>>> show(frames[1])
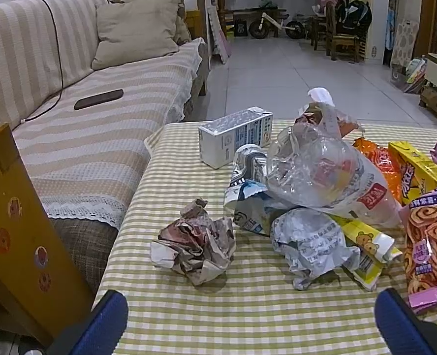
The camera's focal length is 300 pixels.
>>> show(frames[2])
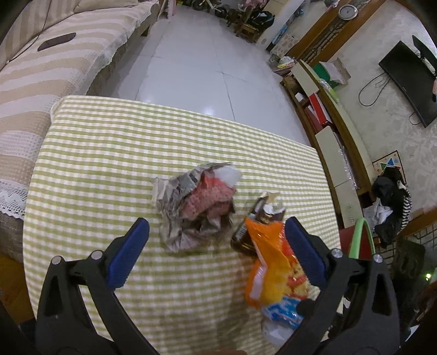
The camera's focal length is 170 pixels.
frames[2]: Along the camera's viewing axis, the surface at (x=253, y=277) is 0.14 meters out.
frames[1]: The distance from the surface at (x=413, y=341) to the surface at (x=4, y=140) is 0.35 meters.
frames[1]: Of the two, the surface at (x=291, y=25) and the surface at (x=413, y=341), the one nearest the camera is the surface at (x=413, y=341).
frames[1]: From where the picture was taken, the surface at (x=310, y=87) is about 2.09 meters away.
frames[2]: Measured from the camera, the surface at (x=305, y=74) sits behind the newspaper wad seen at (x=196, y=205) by 1.18 meters.
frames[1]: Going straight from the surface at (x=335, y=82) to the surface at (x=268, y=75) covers 0.55 meters.
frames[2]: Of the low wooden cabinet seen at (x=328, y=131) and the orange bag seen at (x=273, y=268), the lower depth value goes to the orange bag.
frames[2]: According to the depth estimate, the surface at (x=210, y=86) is 1.07 meters from the camera.
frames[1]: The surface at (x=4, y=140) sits 0.25 meters from the camera.
